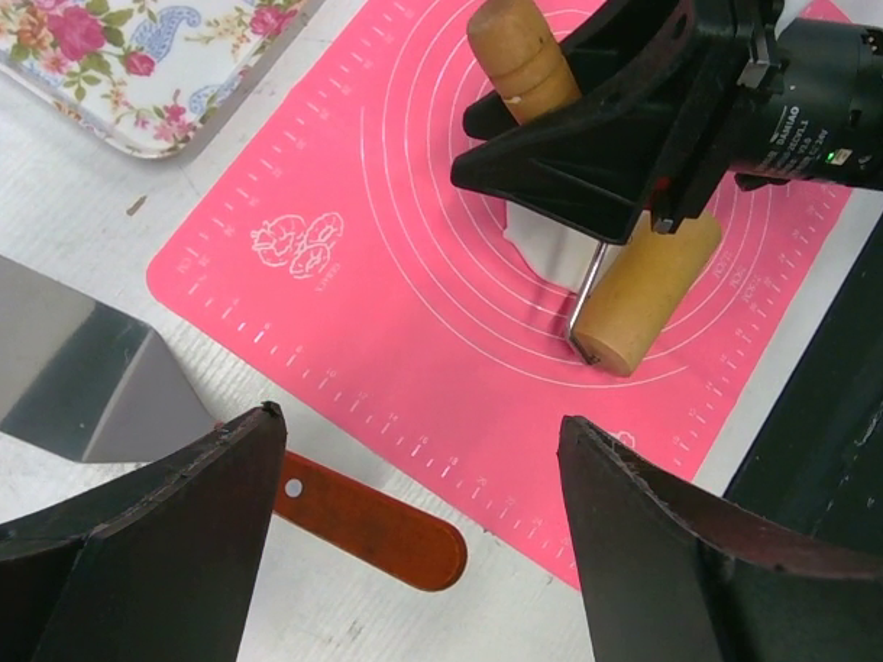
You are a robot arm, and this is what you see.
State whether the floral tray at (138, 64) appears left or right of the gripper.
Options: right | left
left
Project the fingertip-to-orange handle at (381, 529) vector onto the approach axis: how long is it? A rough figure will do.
15 millimetres
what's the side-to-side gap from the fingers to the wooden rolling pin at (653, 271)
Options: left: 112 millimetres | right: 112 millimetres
right: 112 millimetres
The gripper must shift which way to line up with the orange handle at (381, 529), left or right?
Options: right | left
left
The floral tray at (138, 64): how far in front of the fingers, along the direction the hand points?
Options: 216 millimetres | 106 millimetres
216 millimetres
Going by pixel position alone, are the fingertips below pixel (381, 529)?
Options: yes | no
no
